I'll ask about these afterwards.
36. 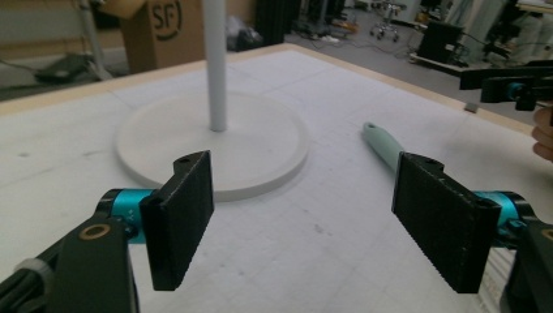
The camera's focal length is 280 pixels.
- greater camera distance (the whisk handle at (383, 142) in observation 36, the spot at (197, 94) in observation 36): the spot at (197, 94) in observation 36
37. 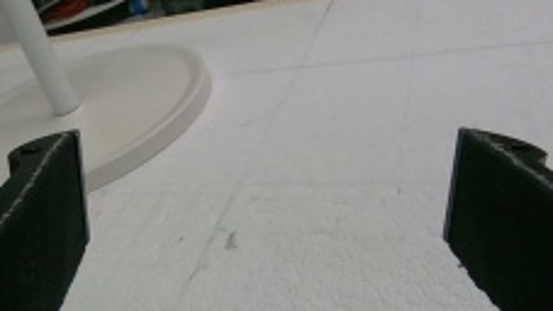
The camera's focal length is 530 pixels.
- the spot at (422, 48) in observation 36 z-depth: 283.3 centimeters
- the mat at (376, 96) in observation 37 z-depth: 30.4 centimeters
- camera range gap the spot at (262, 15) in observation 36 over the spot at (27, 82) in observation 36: 121.5 centimeters
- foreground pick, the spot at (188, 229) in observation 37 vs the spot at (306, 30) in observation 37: the spot at (188, 229) in observation 37
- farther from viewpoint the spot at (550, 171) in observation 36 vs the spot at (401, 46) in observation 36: the spot at (401, 46) in observation 36
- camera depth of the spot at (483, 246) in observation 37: 9.9 centimeters
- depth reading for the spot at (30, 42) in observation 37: 33.0 centimeters
